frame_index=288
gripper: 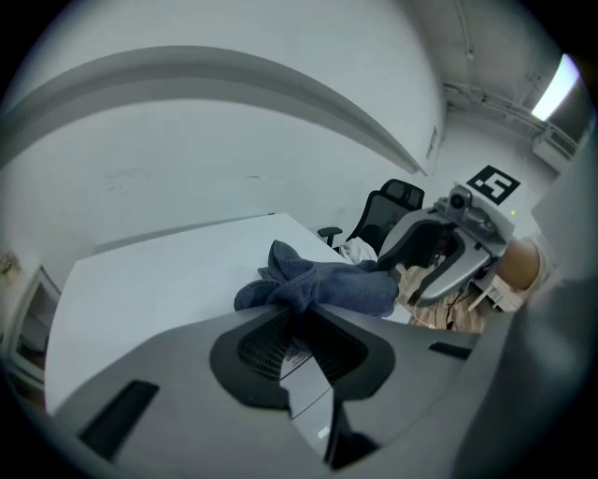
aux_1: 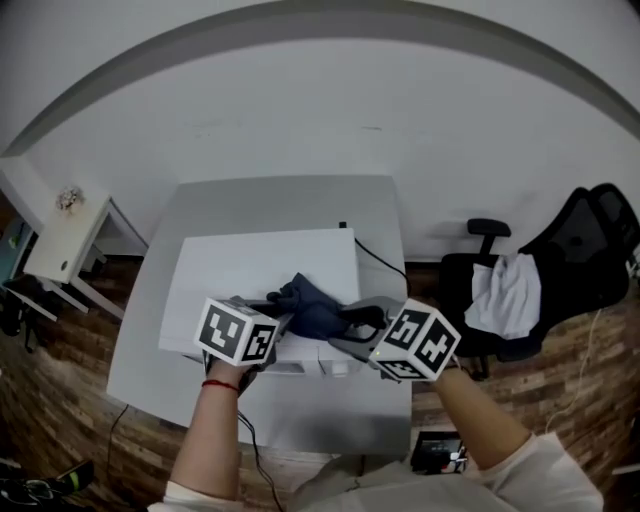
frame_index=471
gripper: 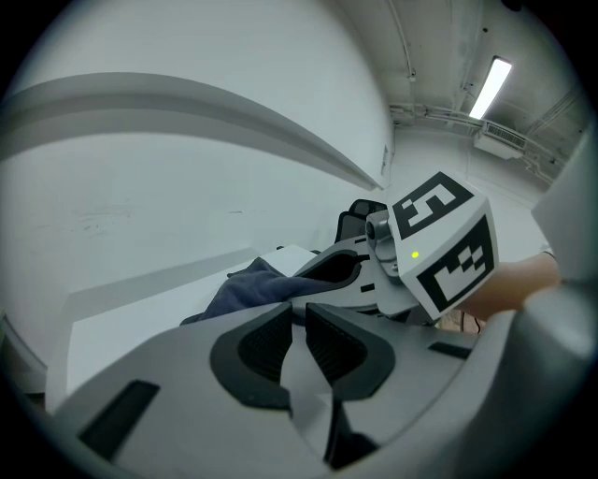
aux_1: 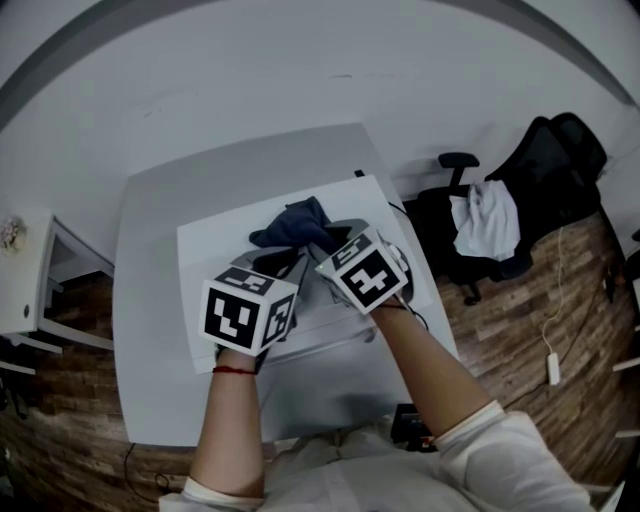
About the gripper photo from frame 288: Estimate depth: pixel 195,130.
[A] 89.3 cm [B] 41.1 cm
B
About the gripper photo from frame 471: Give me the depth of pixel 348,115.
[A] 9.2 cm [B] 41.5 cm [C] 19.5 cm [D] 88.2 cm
D
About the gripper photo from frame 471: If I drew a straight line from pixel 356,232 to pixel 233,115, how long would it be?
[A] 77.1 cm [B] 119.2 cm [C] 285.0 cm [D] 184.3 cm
B
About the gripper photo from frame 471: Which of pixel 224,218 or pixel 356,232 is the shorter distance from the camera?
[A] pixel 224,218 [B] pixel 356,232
A
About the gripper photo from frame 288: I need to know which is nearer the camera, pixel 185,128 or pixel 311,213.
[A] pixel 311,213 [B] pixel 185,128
B
